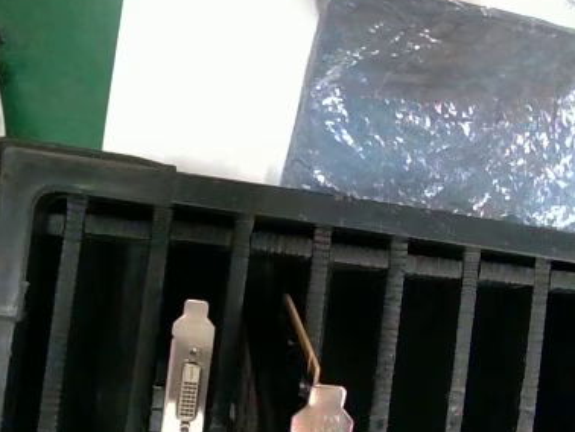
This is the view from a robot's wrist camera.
Who is nearer to the camera, the surface at (146, 66) or the surface at (28, 311)?
a: the surface at (146, 66) b: the surface at (28, 311)
b
what is distance of the surface at (458, 227) to the camera
a: 1028 mm b: 283 mm c: 539 mm
b
Is the camera more than 700 mm away from the surface at (107, 25)?
a: No b: Yes
b
Which of the two, the surface at (291, 247) or the surface at (110, 46), is further from the camera?
a: the surface at (110, 46) b: the surface at (291, 247)
a
What's the camera depth reading for the surface at (233, 394)?
a: 373 mm b: 265 mm
b
